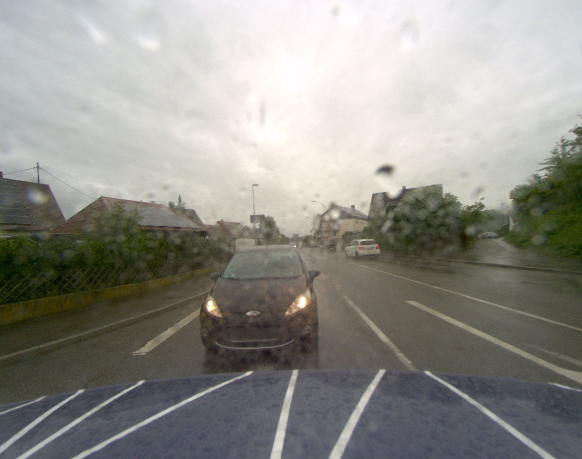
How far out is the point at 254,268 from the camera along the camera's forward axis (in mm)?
5392

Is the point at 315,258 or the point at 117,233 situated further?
the point at 315,258

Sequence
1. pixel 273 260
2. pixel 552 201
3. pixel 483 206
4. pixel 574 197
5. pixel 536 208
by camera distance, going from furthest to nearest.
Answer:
pixel 483 206, pixel 536 208, pixel 552 201, pixel 574 197, pixel 273 260

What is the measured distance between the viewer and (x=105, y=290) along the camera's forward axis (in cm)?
698

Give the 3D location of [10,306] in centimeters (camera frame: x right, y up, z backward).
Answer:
(-603, -168, -560)

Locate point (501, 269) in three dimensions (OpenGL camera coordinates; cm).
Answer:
(964, -185, -1143)

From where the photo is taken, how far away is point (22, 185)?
24642mm

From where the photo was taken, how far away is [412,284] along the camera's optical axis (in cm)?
874

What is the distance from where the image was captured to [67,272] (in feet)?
20.1

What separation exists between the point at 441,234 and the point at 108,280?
857 inches

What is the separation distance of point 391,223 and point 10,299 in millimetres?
25733

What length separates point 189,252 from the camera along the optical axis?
10.9 m

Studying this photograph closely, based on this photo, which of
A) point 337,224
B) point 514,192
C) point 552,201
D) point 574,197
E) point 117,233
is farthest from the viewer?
point 337,224

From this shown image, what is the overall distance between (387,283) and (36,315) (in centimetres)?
976

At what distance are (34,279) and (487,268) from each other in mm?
16586

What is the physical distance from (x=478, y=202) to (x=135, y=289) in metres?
45.4

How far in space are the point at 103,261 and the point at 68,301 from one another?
49.4 inches

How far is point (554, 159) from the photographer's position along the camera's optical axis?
14965 mm

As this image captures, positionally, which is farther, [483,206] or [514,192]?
[483,206]

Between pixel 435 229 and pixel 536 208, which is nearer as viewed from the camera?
pixel 435 229

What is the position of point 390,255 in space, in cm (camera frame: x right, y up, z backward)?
(848, -220, -2145)

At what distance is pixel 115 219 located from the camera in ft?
38.7

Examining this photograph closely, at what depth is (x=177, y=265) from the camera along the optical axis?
970cm
